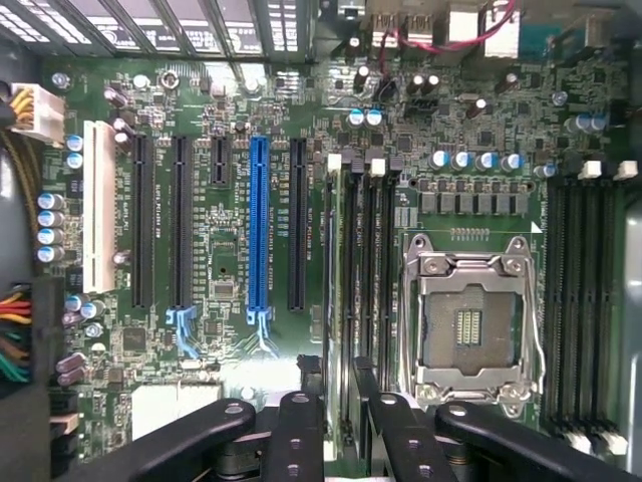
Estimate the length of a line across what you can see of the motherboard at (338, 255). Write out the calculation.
Physical size ~ 30.4 cm
Edge pixels: (40, 259), (600, 253)
Size in the image = sqrt((600 - 40)**2 + (259 - 253)**2) = 560 px
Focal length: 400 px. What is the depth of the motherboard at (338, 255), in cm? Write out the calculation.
Distance = focal length * physical size / size in the image = 400 * 30.4 / 560 = 21.7 cm
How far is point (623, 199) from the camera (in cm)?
22.4
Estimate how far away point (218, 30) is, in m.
0.18
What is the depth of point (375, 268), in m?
0.22
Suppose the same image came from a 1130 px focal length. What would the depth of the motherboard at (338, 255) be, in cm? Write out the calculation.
Distance = focal length * physical size / size in the image = 1130 * 30.4 / 560 = 61.3 cm
